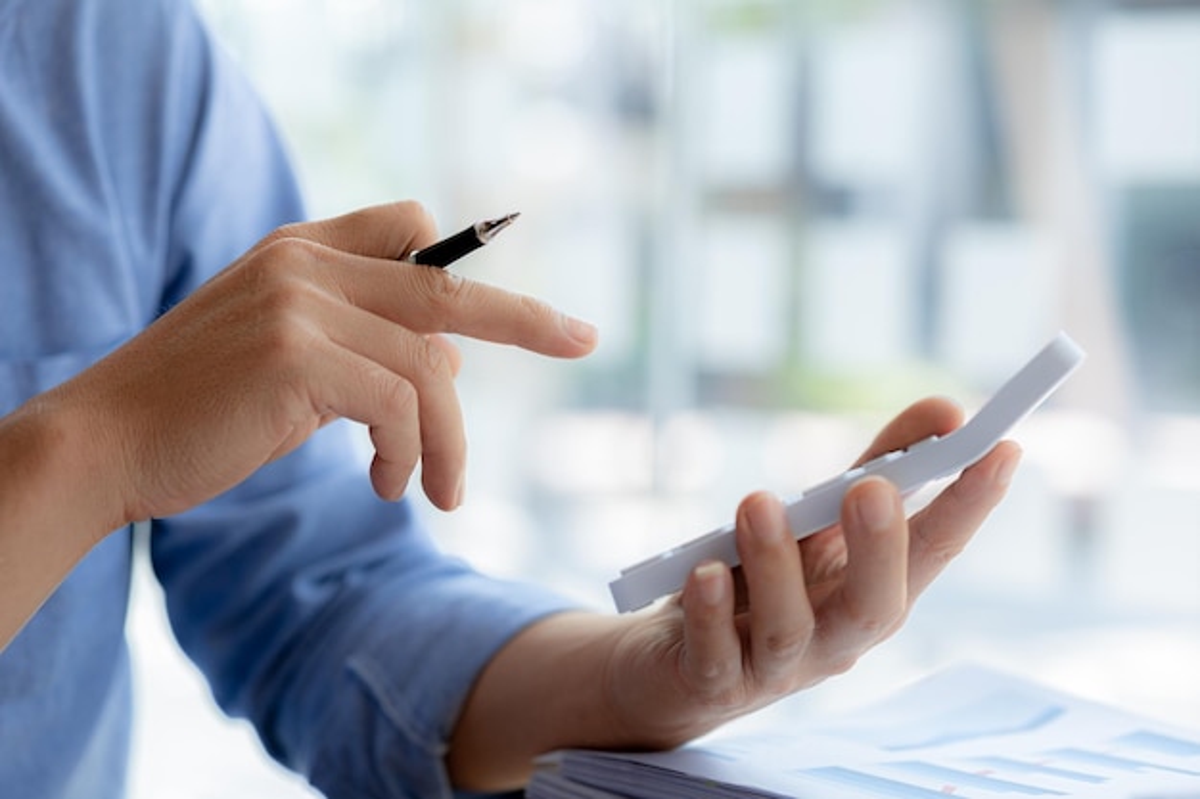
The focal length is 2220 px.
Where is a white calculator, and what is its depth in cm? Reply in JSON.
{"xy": [886, 468], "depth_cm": 62.3}
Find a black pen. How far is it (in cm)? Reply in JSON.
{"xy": [461, 242], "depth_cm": 61.6}
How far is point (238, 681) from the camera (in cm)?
82.3
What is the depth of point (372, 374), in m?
0.62
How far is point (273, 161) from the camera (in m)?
0.85
